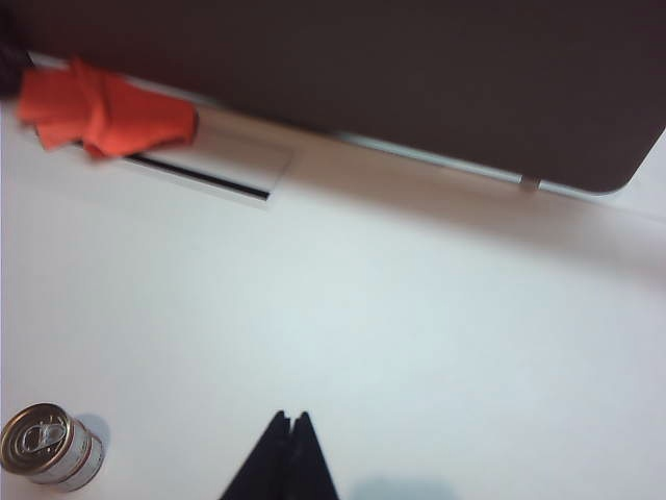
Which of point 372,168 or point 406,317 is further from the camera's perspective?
point 372,168

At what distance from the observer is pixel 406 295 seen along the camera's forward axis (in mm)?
536

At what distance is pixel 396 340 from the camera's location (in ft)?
1.652

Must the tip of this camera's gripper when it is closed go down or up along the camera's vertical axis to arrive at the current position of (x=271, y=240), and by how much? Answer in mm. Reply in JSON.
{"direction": "up", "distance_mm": 48}

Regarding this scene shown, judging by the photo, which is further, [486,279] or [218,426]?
[486,279]

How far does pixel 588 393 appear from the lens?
471 millimetres

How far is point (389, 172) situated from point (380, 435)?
1.150 feet

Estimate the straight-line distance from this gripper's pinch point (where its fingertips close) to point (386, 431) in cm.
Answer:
38.0

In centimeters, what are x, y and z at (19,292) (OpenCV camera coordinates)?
(-36.0, 4.9, 53.5)

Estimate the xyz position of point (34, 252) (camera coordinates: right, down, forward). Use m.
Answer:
(-0.363, 0.005, 0.568)

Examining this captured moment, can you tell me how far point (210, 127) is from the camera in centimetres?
70.4

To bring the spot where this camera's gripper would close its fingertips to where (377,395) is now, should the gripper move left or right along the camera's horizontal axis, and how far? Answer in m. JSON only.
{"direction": "right", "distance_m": 0.047}

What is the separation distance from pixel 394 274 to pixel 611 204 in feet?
1.014

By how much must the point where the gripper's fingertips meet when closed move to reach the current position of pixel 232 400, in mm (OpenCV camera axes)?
(-95, 111, 368)

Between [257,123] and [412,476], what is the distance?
1.706 feet

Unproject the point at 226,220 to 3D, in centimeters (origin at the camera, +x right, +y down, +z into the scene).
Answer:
(-14.3, -3.6, 60.0)

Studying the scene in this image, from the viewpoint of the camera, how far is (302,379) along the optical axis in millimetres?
477

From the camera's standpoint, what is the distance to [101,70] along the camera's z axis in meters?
0.733

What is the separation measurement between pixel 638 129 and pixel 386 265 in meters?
0.307

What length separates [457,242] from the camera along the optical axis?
582 mm

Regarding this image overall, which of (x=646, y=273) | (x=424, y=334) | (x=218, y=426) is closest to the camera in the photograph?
(x=218, y=426)

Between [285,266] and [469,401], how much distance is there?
249mm

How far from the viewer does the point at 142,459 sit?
0.431m

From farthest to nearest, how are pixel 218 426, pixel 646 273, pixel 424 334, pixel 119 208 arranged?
pixel 119 208 > pixel 646 273 > pixel 424 334 > pixel 218 426

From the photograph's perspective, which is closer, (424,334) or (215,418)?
(215,418)

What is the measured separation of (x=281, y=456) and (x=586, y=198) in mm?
642

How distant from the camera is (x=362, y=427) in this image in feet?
1.472
